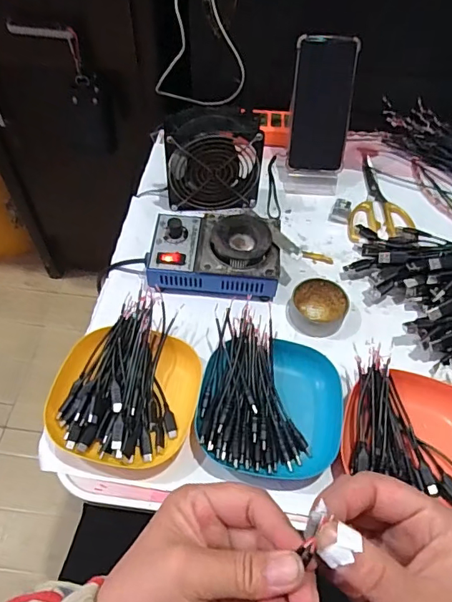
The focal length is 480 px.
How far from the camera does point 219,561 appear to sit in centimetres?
23.0

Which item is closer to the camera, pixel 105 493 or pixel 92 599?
pixel 92 599

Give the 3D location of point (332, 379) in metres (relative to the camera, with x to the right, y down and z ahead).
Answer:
(0.107, 0.079, 0.480)

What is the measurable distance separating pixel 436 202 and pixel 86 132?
21.52 inches

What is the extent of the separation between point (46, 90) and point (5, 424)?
65.7 cm

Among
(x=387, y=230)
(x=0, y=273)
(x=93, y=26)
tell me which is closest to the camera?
(x=387, y=230)

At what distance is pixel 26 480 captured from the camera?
939mm

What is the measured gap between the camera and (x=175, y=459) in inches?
17.73

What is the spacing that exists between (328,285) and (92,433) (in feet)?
0.990

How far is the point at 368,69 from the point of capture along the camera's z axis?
695mm

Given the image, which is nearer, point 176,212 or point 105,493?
point 105,493

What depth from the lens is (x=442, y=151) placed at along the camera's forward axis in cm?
70.9

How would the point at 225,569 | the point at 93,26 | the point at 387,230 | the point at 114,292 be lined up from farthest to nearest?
the point at 93,26
the point at 387,230
the point at 114,292
the point at 225,569

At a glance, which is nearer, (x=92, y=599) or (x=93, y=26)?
(x=92, y=599)

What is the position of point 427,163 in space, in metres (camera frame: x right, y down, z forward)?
(0.296, -0.201, 0.707)

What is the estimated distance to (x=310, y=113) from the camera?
64.4 cm

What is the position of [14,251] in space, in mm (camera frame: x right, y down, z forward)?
(-539, -126, 1224)

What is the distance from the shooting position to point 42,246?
1.138m

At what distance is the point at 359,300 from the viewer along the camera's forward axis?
57.1 centimetres

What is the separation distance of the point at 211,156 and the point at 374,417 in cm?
35.5

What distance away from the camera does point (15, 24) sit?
26.59 inches

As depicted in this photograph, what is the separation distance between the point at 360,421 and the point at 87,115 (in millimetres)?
612

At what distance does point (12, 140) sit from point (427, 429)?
2.756 feet
